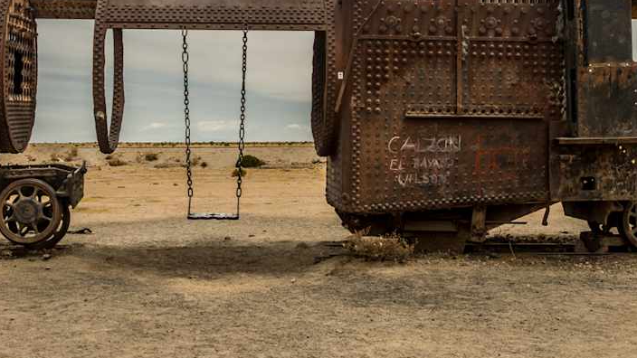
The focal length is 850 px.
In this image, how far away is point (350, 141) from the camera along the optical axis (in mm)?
10459

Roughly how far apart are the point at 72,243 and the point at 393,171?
195 inches

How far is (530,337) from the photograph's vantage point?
7.66 m

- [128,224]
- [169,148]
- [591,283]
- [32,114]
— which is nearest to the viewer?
[591,283]

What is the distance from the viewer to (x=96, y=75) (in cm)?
1000

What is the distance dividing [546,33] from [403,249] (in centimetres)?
326

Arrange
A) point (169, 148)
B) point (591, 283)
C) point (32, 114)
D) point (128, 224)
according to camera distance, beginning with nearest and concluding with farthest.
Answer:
point (591, 283) → point (32, 114) → point (128, 224) → point (169, 148)

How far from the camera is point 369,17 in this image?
10444mm

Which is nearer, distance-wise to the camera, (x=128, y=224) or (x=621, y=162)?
(x=621, y=162)

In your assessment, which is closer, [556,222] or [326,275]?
[326,275]

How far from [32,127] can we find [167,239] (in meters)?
2.86

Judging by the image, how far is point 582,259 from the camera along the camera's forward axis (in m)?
11.0

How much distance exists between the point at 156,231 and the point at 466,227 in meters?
5.64

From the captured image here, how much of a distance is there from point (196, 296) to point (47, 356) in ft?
8.20

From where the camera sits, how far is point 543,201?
1103cm

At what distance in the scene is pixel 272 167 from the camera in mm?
34161

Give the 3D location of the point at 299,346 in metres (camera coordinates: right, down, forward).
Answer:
(-0.17, 1.37, 7.13)

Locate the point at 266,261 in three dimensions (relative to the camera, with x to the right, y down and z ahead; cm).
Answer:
(-70, 108, 1123)

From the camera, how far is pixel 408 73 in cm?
1060

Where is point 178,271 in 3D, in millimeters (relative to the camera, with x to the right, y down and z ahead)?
(-1733, 1138, 10447)

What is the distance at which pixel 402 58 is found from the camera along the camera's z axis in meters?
10.6

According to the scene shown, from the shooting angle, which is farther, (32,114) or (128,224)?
(128,224)

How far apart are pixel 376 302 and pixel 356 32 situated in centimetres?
347
